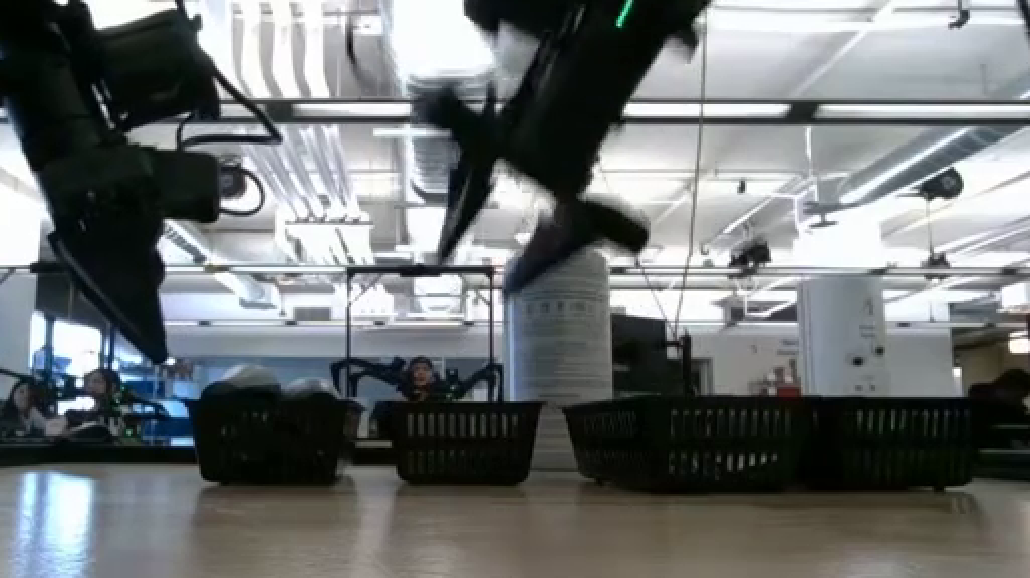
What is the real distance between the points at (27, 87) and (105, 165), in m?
0.121
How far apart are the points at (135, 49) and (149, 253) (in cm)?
14.6
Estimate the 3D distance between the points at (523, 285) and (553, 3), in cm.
18.3
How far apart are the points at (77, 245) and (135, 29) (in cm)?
17.7
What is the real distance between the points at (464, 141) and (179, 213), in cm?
21.5
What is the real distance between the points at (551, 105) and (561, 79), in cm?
1.7
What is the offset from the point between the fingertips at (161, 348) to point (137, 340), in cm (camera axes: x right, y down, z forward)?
-2.5, -0.6, 2.0
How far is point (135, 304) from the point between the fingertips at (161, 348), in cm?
4.2
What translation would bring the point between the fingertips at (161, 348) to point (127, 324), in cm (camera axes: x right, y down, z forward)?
-3.2, -1.7, 2.2
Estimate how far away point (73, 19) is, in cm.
41.8
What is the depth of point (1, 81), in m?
0.419
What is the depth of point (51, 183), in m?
0.340
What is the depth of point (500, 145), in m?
0.435
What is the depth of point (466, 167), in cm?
41.1
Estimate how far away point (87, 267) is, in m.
0.382
